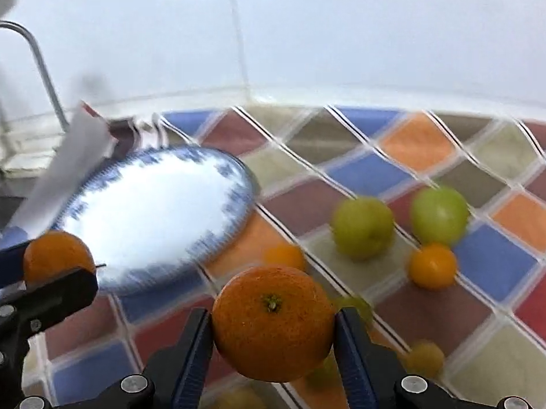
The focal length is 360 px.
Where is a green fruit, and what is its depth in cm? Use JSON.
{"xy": [362, 222], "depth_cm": 24.8}
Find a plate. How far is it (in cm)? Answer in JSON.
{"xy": [150, 215], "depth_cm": 34.4}
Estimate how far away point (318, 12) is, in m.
0.336
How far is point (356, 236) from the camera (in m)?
0.250
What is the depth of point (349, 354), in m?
0.096
